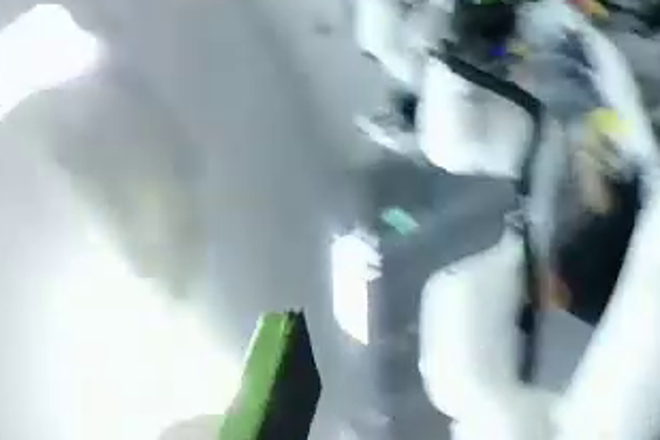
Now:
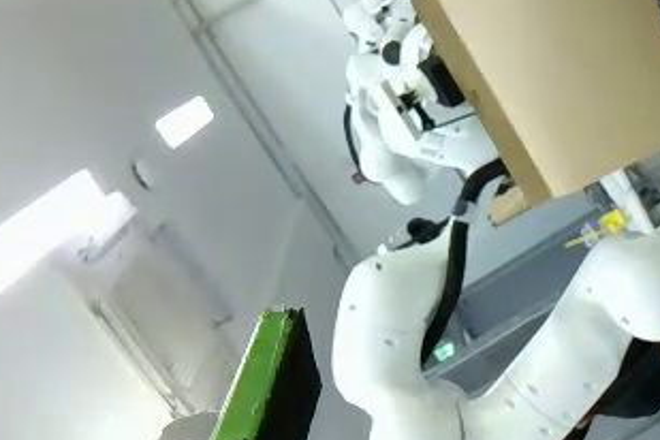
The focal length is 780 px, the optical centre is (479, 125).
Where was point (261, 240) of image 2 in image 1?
[228, 89]
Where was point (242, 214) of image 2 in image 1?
[211, 61]
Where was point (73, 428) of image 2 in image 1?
[29, 286]
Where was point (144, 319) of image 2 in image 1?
[107, 169]
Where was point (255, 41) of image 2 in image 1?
out of view
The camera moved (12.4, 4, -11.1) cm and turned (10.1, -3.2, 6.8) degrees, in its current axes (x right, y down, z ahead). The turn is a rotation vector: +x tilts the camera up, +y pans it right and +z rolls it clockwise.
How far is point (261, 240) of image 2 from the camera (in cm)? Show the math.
Same point in image 1: (228, 89)
Lens distortion: too large to triangulate
Depth by eye ≈ 458.3 cm
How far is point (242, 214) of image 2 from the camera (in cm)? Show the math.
Same point in image 1: (211, 61)
Lens distortion: too large to triangulate
Depth by eye ≈ 453.6 cm
